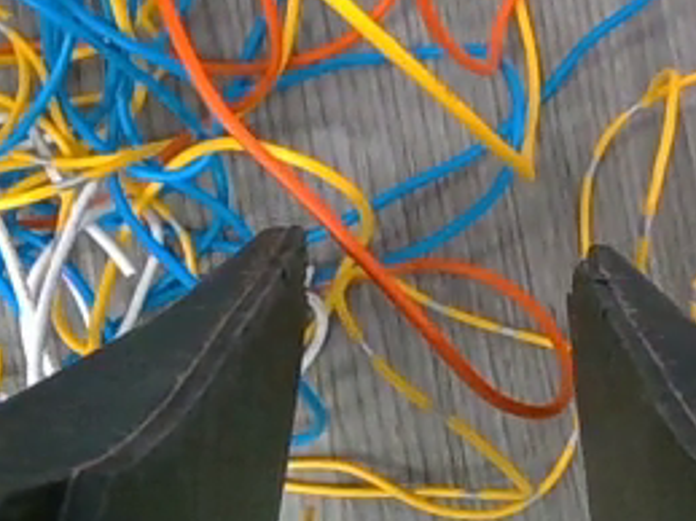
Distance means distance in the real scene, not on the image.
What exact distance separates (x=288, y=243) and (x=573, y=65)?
6.9cm

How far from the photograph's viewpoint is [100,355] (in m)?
0.10

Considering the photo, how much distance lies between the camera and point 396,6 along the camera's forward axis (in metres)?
0.19

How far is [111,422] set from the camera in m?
0.09

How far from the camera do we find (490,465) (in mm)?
191

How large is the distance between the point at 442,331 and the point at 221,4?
0.235 feet

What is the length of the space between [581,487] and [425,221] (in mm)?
54

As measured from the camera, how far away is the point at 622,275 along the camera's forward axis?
0.12 meters

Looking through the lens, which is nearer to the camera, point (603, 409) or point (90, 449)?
point (90, 449)

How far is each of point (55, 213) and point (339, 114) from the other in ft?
0.17

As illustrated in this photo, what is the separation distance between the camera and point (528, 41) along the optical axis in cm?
18.0

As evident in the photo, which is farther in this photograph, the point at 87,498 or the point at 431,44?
the point at 431,44

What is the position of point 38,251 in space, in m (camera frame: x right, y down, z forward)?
(-0.047, -0.002, 0.167)

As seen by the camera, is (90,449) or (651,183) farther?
(651,183)

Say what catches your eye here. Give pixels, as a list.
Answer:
- cables (315, 25)

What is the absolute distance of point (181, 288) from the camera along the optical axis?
7.13 inches

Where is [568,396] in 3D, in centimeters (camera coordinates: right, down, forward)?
(3.9, 2.4, 18.7)

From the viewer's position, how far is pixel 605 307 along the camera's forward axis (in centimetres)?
11.3
